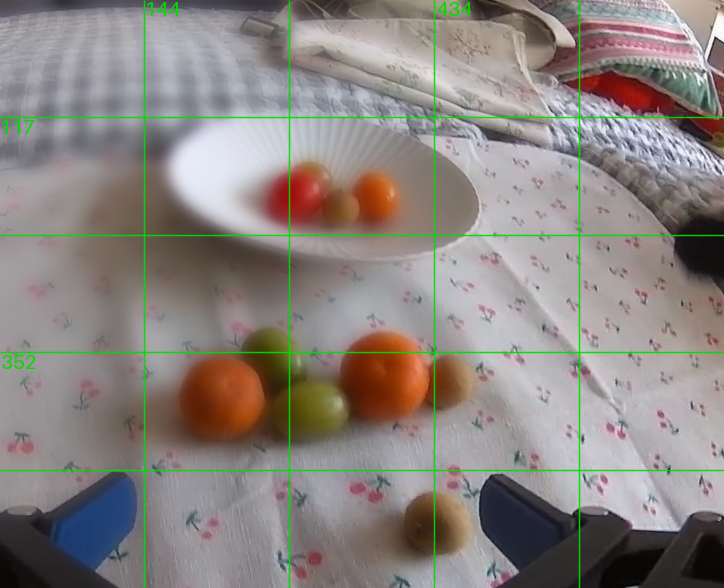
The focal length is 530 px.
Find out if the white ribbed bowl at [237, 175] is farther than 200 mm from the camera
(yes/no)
Yes.
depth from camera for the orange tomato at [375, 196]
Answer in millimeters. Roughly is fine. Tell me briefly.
367 mm, roughly.
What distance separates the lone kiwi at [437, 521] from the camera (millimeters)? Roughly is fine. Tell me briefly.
193 mm, roughly.
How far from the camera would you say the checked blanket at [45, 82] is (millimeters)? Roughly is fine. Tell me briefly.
The camera is 390 mm from the checked blanket at [45, 82].
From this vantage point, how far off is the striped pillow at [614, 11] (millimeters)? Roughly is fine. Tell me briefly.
Around 656 mm.
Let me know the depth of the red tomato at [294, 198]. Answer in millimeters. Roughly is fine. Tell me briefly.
Close to 349 mm.
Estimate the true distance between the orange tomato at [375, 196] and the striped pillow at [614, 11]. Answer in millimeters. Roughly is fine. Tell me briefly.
I get 601 mm.
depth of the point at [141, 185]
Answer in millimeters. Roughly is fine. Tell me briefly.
About 376 mm.
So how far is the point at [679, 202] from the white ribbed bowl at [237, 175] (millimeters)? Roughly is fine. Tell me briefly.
418 mm
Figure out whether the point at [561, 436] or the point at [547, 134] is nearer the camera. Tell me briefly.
The point at [561, 436] is closer to the camera.
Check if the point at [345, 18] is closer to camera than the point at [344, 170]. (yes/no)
No.
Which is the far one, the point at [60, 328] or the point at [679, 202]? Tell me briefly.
That would be the point at [679, 202].
